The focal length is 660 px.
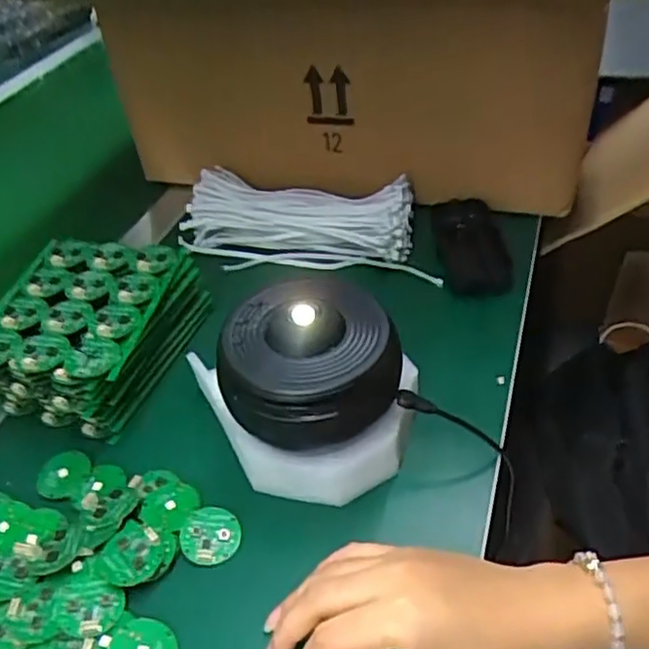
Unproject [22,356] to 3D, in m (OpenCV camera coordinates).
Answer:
(-0.194, 0.020, 0.423)

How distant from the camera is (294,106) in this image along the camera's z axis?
56.7 centimetres

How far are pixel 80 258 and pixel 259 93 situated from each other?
7.96 inches

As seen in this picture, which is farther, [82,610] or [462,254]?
[462,254]

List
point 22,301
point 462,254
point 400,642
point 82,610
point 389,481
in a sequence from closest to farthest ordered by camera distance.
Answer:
point 400,642 < point 82,610 < point 389,481 < point 22,301 < point 462,254

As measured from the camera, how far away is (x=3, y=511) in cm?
40.5

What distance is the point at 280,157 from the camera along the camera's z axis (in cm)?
64.2

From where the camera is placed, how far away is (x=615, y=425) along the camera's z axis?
749 millimetres

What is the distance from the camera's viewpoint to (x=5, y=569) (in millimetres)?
371

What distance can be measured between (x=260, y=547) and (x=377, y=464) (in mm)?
84

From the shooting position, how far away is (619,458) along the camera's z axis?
2.423 feet

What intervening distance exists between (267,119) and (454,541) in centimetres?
38.6

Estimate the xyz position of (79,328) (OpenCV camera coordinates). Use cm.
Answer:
(-16.4, 0.3, 43.8)

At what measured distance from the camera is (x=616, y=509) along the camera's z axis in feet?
2.367

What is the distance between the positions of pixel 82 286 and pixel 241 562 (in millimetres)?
226

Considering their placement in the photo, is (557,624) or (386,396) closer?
(557,624)

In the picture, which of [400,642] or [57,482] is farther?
[57,482]

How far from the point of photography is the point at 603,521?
2.362ft

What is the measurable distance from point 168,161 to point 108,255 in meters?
0.216

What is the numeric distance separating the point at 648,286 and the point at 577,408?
12.17 inches

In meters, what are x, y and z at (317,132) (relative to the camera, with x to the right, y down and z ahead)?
(-0.007, -0.173, 0.588)

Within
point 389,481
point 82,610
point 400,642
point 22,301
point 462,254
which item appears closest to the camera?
point 400,642

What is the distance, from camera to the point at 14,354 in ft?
1.391
